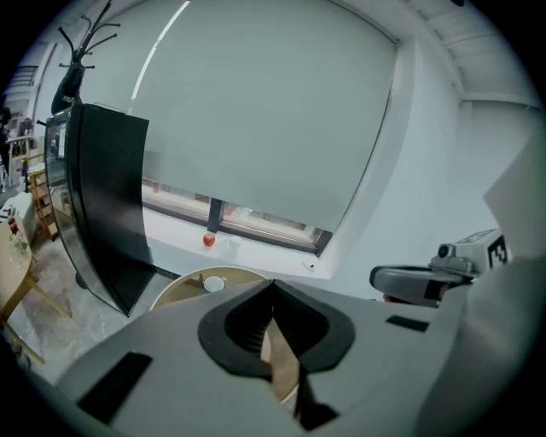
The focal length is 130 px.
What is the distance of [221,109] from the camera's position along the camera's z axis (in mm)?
549

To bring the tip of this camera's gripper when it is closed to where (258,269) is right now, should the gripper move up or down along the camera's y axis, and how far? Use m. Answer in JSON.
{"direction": "down", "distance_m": 0.259}

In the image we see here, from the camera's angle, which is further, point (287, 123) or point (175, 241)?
point (175, 241)

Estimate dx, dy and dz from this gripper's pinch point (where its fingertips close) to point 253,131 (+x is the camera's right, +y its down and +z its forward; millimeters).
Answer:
(-112, -530, 507)

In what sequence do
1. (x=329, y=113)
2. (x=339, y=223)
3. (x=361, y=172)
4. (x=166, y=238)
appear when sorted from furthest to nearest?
(x=339, y=223)
(x=361, y=172)
(x=166, y=238)
(x=329, y=113)

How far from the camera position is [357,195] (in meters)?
0.822

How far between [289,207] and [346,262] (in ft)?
1.824

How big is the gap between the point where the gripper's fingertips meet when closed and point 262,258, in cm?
78.4

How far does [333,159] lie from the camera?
70.7 centimetres

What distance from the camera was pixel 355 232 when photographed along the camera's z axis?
0.772m

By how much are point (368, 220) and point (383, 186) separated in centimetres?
22.7

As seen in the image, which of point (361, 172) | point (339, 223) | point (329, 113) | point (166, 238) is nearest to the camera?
point (329, 113)

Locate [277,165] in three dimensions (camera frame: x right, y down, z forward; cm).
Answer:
(2.7, -30.6, 70.3)

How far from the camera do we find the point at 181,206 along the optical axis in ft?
3.131

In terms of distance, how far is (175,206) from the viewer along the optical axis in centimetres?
92.7

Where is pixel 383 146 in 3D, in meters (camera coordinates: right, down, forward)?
(0.735, -0.481, 0.631)

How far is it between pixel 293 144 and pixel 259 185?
30.7 cm

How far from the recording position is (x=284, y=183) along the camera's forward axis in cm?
74.9

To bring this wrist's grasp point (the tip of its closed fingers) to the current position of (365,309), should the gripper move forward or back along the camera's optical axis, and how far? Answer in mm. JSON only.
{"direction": "back", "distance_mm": 62}

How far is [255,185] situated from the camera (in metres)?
0.743

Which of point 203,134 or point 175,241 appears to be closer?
point 203,134

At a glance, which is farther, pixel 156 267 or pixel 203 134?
pixel 156 267

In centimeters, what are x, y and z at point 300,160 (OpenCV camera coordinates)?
(16.1, -34.0, 69.9)

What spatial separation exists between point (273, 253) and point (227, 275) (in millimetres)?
421

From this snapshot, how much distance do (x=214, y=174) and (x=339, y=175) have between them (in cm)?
77.6

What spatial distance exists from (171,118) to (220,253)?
2.892 feet

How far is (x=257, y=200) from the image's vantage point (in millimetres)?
779
